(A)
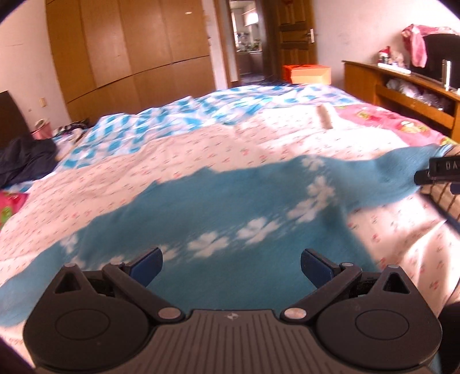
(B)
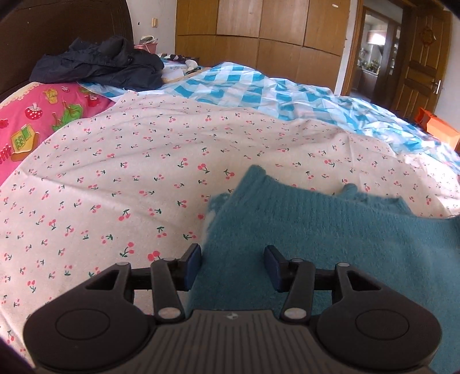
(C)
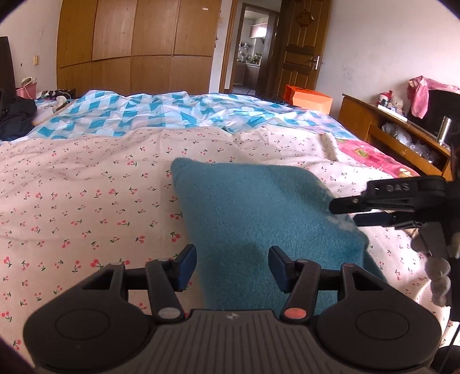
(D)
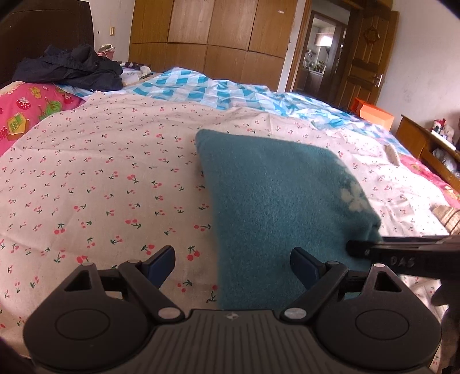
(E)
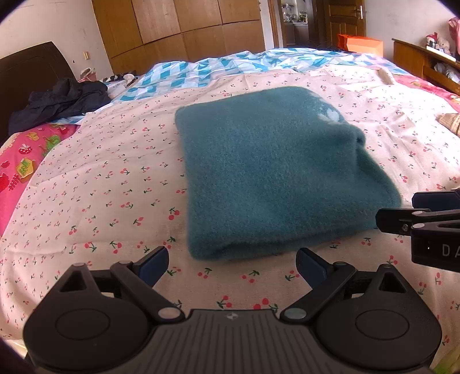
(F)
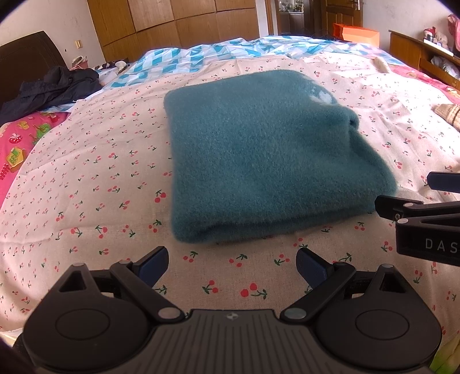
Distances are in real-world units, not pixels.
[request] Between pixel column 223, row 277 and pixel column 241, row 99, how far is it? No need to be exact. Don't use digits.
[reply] one hundred seventy-five millimetres
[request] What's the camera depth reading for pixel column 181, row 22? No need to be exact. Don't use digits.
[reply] one thousand five hundred forty-two millimetres
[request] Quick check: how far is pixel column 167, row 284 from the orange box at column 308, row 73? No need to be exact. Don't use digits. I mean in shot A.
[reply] one thousand two hundred twenty-six millimetres
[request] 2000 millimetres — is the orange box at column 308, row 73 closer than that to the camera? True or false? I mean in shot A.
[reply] true
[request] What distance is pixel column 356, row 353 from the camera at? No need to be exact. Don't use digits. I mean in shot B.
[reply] thirty-eight millimetres
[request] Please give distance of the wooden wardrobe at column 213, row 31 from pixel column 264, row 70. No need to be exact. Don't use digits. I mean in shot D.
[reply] six hundred ninety-one millimetres
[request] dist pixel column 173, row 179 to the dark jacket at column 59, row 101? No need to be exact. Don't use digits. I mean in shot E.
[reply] six hundred eighty-nine millimetres
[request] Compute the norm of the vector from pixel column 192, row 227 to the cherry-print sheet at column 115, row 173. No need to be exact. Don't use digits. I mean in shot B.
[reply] one hundred forty-two millimetres
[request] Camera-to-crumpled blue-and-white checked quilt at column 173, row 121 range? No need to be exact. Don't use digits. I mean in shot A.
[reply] seven hundred twenty-five millimetres
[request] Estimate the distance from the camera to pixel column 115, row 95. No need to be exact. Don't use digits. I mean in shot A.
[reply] one thousand seven hundred ninety-three millimetres
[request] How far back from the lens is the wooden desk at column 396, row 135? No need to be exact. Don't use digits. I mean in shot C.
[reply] one thousand six millimetres
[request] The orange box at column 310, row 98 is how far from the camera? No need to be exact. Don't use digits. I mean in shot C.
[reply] one thousand fifty-eight millimetres
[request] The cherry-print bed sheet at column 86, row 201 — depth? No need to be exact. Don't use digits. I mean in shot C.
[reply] two hundred ninety-three millimetres
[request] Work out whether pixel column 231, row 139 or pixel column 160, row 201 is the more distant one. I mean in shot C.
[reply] pixel column 231, row 139
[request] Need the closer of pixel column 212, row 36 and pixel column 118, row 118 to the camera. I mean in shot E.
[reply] pixel column 118, row 118
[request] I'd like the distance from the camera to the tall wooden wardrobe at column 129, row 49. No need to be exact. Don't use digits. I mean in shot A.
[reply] one thousand five hundred fifty-nine millimetres
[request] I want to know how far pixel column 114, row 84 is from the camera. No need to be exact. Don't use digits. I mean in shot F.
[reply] six hundred fifty-one millimetres
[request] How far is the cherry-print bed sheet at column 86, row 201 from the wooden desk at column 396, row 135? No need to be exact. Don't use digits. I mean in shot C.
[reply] one thousand five hundred twelve millimetres
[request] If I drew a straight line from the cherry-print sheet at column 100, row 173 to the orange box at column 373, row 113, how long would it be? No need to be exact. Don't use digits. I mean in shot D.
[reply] one thousand three hundred seventy-six millimetres
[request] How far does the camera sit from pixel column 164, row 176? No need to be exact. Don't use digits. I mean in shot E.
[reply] two hundred ninety-three millimetres
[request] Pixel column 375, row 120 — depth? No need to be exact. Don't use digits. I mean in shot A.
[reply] five hundred sixty-six millimetres
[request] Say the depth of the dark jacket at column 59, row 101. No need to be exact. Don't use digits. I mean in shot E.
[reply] five hundred thirty-one millimetres
